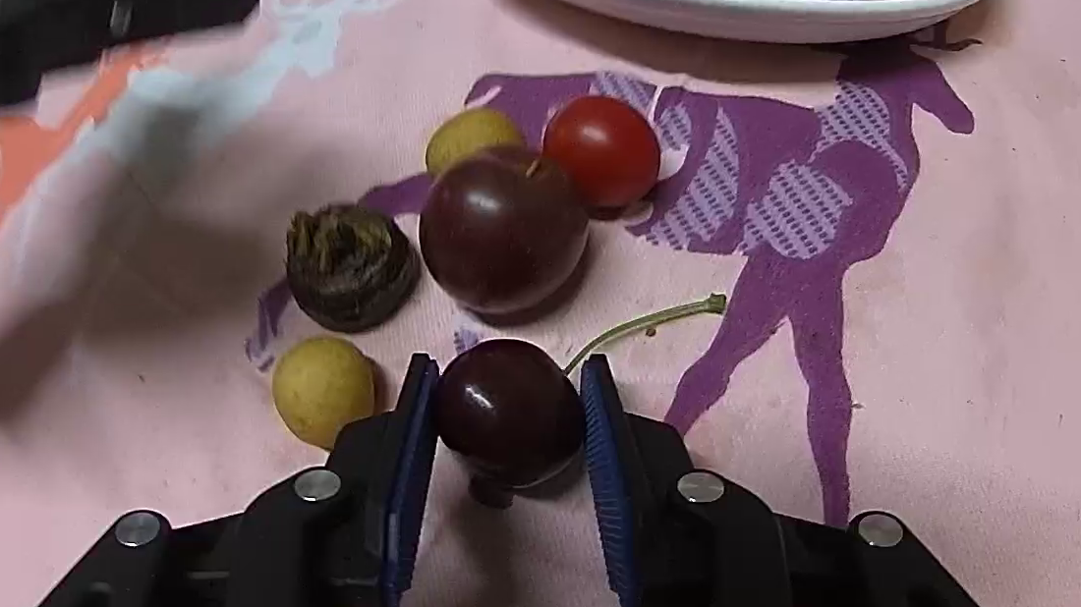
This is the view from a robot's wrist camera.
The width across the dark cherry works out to 27 millimeters.
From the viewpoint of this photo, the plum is 127 millimeters away.
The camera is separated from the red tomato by 146 millimeters.
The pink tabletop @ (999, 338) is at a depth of 111 millimeters.
